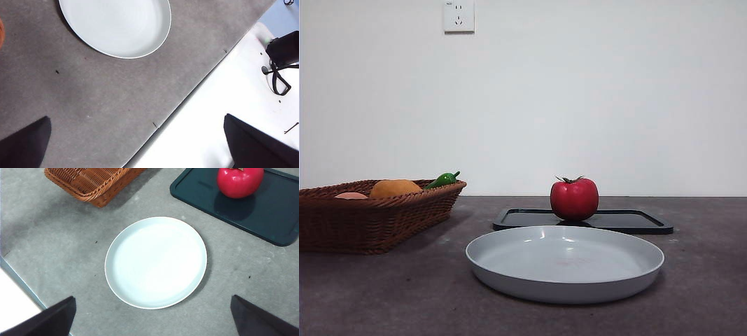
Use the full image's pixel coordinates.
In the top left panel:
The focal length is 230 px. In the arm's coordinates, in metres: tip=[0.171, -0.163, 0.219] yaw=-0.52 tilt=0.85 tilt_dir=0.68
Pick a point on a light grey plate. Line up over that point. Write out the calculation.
Light grey plate: at (114, 3)
Spot straight below the gripper: (78, 149)
Offset right in the picture ≈ 0.032 m
Offset up in the picture ≈ 0.221 m
Picture right, in the arm's axes = (cos(yaw), sin(yaw)) = (cos(-0.52), sin(-0.52)) = (0.868, -0.497)
Picture up, in the arm's axes = (-sin(yaw), cos(yaw)) = (0.497, 0.868)
Move = offset right × picture right + offset up × picture up = 0.032 × (0.868, -0.497) + 0.221 × (0.497, 0.868) = (0.138, 0.176) m
Target = tip + move = (0.171, -0.163) + (0.138, 0.176) = (0.309, 0.013) m
Distance to move = √(0.138² + 0.176²) = 0.224 m
Already lined up (within 0.02 m)? 0.224 ≥ 0.02, so no
